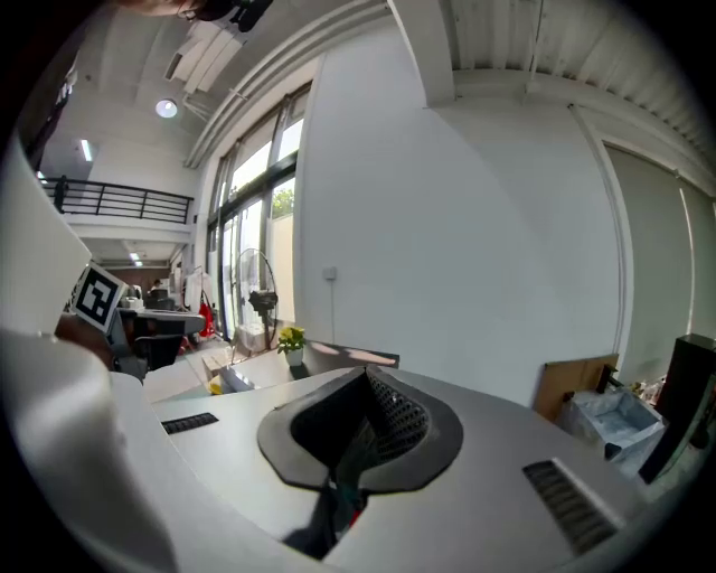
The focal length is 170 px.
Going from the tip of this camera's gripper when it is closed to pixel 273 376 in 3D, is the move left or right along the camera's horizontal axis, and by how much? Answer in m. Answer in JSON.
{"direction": "left", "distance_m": 0.315}

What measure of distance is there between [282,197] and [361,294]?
1.790m

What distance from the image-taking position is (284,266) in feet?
5.999

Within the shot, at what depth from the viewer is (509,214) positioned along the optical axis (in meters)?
0.679

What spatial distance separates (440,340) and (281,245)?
1904mm

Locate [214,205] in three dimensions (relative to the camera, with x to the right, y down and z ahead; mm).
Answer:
(-3629, -1948, 3085)

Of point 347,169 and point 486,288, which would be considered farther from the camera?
point 347,169

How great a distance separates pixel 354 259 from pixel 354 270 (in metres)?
0.073

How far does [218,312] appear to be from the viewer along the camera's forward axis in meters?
2.793

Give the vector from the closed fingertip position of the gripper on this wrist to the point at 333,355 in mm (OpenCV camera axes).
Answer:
(-126, 259, 612)

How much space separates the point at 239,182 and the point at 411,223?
3.389 m

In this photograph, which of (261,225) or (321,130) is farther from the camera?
(261,225)

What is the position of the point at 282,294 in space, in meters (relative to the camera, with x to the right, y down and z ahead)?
(-0.937, 0.109, 1.839)

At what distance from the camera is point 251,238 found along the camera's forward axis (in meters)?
2.192

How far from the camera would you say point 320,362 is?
65.5cm

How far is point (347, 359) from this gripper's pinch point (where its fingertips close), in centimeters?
62.9

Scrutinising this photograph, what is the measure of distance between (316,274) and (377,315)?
0.548 metres

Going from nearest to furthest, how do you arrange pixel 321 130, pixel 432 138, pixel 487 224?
pixel 487 224, pixel 432 138, pixel 321 130

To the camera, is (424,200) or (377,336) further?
(377,336)

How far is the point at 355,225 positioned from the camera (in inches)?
42.13

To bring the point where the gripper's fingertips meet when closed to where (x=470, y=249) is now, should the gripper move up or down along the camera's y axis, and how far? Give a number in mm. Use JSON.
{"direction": "up", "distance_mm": 242}

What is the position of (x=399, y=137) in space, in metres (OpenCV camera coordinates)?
(0.241, -0.989, 0.901)

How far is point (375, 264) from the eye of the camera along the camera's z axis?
1.019m

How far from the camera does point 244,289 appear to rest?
2.273 m

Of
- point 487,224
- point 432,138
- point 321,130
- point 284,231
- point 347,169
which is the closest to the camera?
point 487,224

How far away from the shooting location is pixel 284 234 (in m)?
1.859

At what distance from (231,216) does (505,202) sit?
12.453 ft
